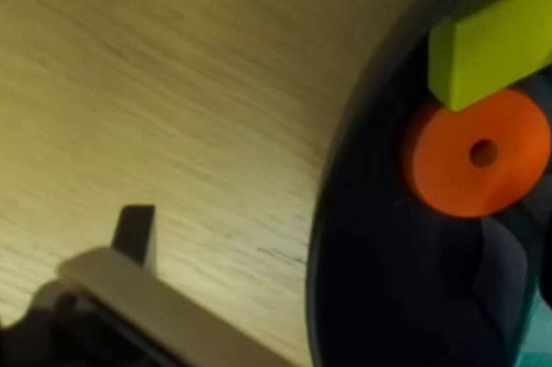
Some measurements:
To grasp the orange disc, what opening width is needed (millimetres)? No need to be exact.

About 37 millimeters.

